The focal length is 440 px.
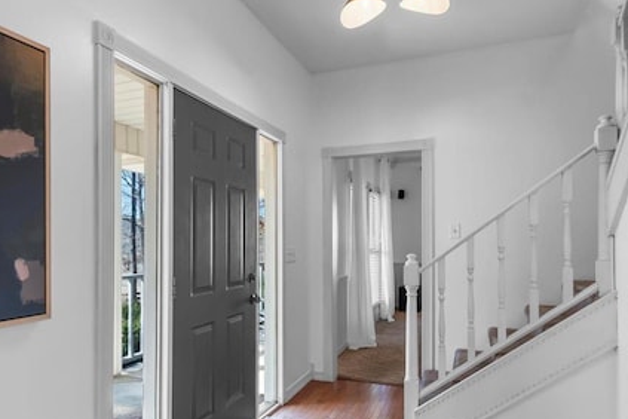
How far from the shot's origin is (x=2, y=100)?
133 centimetres

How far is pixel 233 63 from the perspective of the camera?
2750mm

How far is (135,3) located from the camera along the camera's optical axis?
194cm

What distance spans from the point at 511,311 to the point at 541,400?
1.06 metres

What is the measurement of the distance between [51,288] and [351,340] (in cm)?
395

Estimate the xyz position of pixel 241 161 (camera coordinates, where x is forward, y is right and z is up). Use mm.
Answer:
(2778, -460, 298)

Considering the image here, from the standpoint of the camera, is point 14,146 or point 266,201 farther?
point 266,201

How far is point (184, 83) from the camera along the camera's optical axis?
87.6 inches

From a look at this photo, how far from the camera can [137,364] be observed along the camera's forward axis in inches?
173

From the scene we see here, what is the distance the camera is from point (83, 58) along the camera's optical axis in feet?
5.41

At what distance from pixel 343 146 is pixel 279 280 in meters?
1.33

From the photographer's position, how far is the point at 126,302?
14.5 ft

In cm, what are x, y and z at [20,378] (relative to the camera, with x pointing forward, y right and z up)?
(135, -93, -54)

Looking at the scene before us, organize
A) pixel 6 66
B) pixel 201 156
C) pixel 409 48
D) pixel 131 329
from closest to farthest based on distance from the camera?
pixel 6 66 → pixel 201 156 → pixel 409 48 → pixel 131 329

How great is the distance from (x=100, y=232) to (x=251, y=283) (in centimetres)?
135

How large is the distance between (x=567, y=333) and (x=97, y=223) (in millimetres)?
2331

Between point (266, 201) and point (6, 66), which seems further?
point (266, 201)

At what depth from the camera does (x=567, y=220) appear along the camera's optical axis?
99.3 inches

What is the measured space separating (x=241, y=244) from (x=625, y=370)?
84.2 inches

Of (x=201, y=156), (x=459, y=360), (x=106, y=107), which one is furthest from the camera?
(x=459, y=360)

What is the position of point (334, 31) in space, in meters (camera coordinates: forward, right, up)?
(3.25, 0.15, 1.27)

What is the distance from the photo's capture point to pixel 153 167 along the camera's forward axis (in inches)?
84.2

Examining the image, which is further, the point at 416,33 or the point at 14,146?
the point at 416,33
